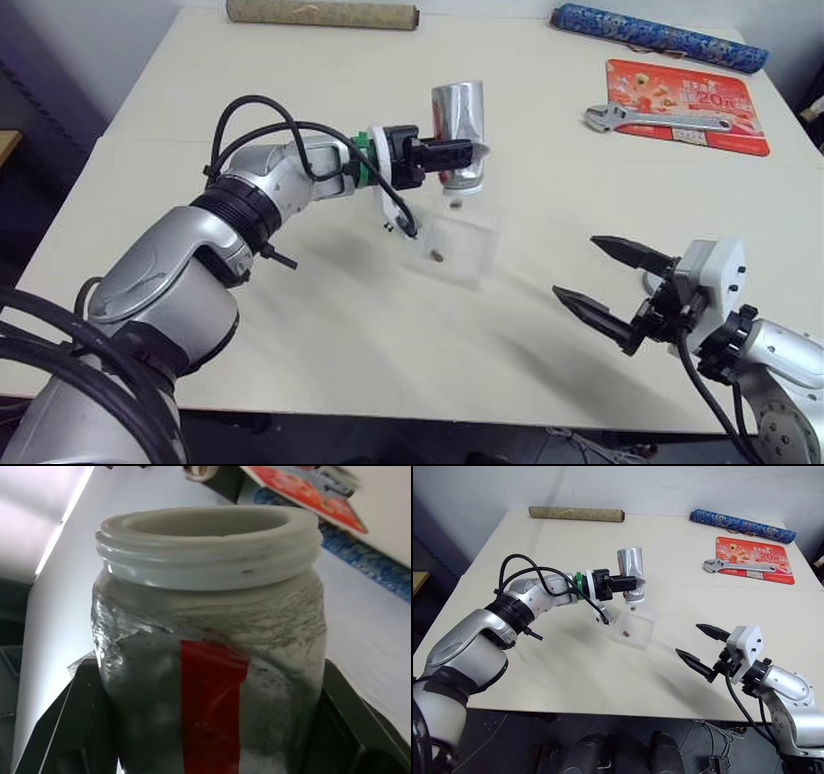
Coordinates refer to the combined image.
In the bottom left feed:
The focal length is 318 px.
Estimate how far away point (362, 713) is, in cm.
6.2
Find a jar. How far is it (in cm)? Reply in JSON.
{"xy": [210, 698], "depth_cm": 5.9}
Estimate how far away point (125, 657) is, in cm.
6.2
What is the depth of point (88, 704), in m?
0.067
